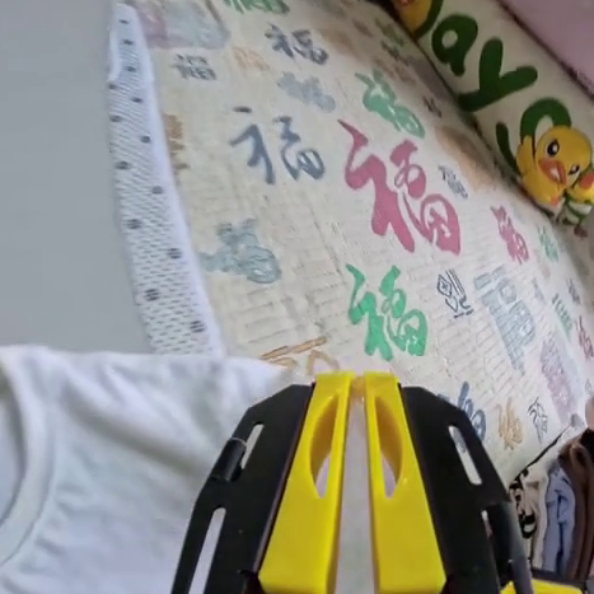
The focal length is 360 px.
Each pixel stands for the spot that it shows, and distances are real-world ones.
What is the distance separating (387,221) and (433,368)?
0.567 feet

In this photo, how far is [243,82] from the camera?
0.396 m

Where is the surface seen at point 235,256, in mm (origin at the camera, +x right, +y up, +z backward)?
(-50, 34, -292)

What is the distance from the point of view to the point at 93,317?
21.7 centimetres

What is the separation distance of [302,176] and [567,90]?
605 millimetres

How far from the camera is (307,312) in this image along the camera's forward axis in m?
0.300

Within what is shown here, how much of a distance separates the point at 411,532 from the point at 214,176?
0.317 m

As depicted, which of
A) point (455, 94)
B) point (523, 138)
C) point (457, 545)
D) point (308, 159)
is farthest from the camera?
point (455, 94)

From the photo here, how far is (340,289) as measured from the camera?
1.071 ft

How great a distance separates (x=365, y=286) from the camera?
34.2 centimetres

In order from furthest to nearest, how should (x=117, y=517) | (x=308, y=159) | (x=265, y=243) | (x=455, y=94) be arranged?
(x=455, y=94)
(x=308, y=159)
(x=265, y=243)
(x=117, y=517)

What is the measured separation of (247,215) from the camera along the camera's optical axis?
31.4 cm

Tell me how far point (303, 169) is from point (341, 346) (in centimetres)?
19.4

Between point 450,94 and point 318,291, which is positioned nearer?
point 318,291

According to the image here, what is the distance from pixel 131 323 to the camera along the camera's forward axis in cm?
22.8

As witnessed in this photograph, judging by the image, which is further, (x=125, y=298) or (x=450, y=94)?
(x=450, y=94)

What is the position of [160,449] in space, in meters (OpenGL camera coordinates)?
(-0.087, -0.089, -0.199)

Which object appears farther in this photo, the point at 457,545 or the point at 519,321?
the point at 519,321

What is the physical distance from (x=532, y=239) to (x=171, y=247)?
0.702 m

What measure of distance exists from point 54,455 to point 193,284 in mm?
149

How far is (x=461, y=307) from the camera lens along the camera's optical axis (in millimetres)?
406

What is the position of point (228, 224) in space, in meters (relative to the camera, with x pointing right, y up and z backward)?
(-0.058, 0.062, -0.301)

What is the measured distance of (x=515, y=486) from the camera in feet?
1.058
